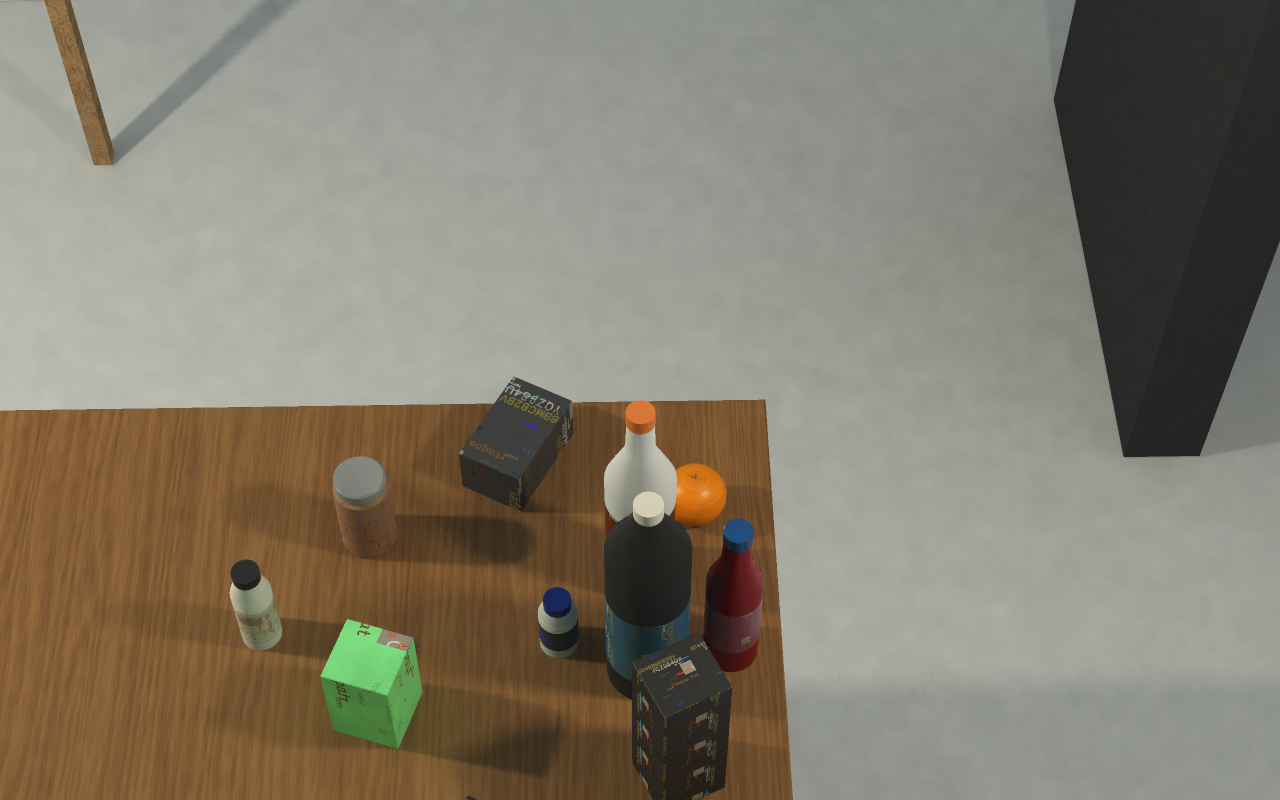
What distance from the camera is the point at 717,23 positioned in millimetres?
4012

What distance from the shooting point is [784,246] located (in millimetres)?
3666

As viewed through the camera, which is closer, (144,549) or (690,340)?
(144,549)

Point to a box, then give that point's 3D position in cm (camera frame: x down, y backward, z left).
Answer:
(680,721), at (30.8, -198.3, -3.9)

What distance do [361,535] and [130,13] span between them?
2082mm

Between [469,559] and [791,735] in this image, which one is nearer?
[469,559]

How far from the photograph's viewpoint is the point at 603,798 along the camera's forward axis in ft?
7.029

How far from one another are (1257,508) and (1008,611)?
18.25 inches

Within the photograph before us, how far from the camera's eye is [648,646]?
2.117 meters

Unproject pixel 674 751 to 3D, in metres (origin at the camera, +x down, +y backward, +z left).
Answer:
(0.344, -2.027, -0.034)

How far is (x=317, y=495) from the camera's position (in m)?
2.371

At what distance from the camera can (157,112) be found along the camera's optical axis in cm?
386.4

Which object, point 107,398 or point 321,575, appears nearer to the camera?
point 321,575

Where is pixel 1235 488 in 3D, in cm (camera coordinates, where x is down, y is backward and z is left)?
(14.3, -335.3, -96.5)

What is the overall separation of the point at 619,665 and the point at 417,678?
214mm

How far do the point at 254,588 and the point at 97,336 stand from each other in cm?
150.1

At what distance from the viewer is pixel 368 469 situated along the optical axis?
224.8 cm

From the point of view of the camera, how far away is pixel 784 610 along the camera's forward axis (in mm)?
3213
